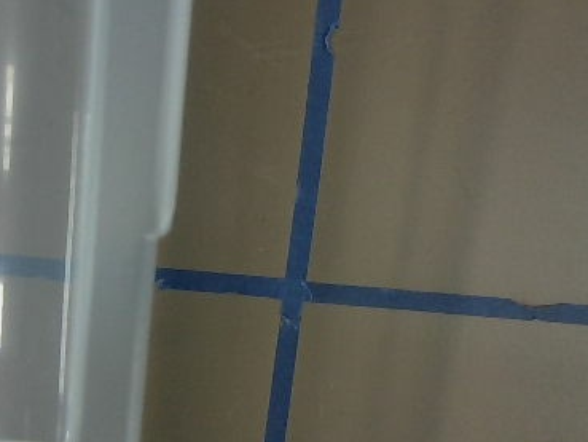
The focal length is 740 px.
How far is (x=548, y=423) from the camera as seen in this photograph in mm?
377

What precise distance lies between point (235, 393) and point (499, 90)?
0.18m

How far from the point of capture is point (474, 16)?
31.8 cm

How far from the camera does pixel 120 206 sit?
0.32 m

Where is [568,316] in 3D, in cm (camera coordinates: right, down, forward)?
(12.9, 4.5, 36.2)

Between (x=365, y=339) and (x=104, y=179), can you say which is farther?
(x=365, y=339)

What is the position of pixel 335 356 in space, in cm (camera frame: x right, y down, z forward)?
(1.9, 6.4, 35.5)

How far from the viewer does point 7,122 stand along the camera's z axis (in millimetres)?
309

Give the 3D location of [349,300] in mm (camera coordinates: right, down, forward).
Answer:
(26, 37, 348)

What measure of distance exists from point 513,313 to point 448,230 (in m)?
0.05

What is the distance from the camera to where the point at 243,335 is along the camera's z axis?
1.139 ft

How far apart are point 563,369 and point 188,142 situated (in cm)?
21.1

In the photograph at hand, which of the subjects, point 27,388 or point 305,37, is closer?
point 305,37

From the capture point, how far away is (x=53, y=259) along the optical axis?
0.33 metres

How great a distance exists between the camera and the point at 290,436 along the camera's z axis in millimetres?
364

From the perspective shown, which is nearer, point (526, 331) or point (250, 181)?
point (250, 181)

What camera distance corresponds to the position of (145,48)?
12.09 inches

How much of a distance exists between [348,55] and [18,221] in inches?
6.35

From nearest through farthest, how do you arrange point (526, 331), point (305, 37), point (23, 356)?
1. point (305, 37)
2. point (23, 356)
3. point (526, 331)

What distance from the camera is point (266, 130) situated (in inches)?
12.68

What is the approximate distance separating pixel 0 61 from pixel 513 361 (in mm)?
272

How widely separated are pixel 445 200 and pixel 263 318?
0.325 feet

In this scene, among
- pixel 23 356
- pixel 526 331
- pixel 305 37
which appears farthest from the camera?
pixel 526 331
